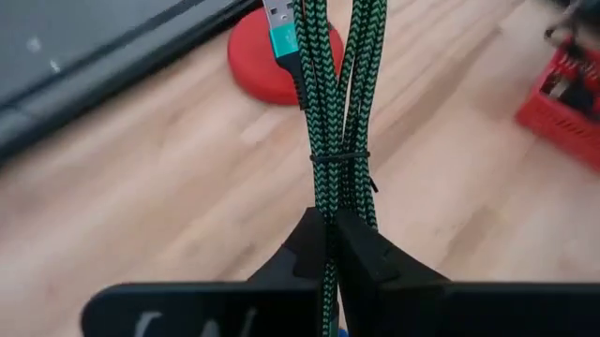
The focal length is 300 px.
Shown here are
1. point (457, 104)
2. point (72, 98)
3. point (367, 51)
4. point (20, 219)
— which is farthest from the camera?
point (457, 104)

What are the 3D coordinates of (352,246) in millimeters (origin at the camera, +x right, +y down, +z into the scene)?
(13, 19, 76)

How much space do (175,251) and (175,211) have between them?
0.137 feet

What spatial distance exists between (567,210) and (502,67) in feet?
0.680

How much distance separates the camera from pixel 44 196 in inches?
12.32

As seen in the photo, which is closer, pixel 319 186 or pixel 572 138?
pixel 319 186

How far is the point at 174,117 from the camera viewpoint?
358 mm

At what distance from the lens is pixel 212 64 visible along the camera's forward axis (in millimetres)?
391

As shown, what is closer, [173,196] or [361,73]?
[361,73]

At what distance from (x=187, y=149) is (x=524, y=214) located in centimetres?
38.9

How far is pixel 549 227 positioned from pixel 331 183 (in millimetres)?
363

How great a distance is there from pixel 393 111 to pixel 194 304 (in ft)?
1.250

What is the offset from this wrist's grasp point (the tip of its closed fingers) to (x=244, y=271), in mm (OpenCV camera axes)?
(-68, 79, 190)

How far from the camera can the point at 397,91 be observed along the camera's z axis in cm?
39.6

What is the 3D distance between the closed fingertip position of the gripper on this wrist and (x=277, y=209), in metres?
0.220

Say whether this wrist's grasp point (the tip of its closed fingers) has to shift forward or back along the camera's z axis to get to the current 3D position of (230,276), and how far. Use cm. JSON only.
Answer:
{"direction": "forward", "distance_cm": 18.7}

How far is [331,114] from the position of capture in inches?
3.89

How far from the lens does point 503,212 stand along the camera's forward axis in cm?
34.0

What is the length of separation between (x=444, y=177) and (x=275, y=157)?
0.651ft

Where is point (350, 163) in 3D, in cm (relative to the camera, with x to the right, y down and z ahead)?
(1.6, -0.3, 10.5)

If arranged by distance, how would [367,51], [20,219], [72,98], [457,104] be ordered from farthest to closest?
[457,104] → [72,98] → [20,219] → [367,51]

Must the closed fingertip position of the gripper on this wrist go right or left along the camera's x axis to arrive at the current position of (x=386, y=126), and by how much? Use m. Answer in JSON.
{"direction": "right", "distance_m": 0.094}

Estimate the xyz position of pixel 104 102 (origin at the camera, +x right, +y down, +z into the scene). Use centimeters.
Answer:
(-23.3, -8.2, 35.4)

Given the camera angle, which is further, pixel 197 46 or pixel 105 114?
pixel 197 46

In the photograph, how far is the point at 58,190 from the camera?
0.316 meters

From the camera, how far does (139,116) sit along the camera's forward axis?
1.166 ft

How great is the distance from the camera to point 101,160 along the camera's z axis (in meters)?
0.332
